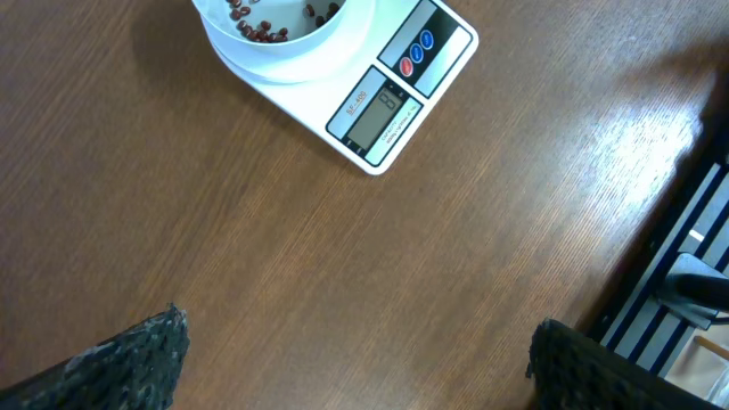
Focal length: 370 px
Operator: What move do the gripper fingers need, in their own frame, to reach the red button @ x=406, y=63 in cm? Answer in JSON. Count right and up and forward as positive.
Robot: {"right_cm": 3.4, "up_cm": 4.3, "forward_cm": 26.0}
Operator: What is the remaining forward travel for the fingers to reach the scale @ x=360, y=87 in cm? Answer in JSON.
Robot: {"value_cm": 24.8}
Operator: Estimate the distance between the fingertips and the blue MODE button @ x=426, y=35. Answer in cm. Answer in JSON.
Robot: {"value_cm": 28.3}
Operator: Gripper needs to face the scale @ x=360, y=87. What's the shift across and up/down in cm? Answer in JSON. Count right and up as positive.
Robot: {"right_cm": -0.4, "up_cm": 2.5}
